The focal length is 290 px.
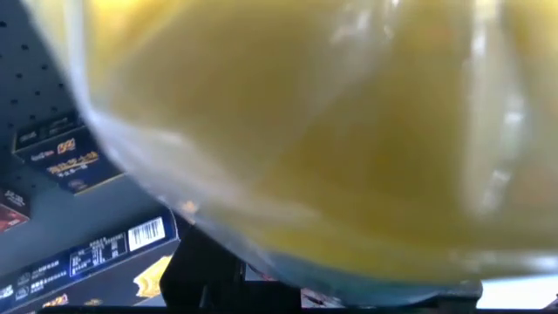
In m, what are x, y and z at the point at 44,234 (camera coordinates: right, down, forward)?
(-0.301, 0.096, 0.370)

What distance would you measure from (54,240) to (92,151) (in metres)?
0.124

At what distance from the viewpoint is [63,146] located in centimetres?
33.7

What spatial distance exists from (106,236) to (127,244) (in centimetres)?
2.3

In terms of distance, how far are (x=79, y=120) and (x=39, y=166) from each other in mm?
72

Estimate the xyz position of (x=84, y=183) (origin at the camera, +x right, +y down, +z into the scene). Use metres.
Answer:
(-0.265, 0.033, 0.393)

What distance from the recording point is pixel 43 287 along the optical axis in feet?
0.747

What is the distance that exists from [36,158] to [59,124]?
0.152 feet

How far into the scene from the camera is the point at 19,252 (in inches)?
14.09

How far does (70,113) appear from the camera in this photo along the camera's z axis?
0.348m

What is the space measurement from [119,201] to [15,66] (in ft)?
0.616

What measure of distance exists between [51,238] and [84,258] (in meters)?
0.185

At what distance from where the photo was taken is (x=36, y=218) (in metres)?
0.384

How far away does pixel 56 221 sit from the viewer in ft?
1.247

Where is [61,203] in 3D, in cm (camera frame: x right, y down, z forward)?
(-29.7, 6.0, 39.5)

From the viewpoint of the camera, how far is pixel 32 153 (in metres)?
0.327

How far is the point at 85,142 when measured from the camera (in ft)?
1.143

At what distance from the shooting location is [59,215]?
38.4 cm
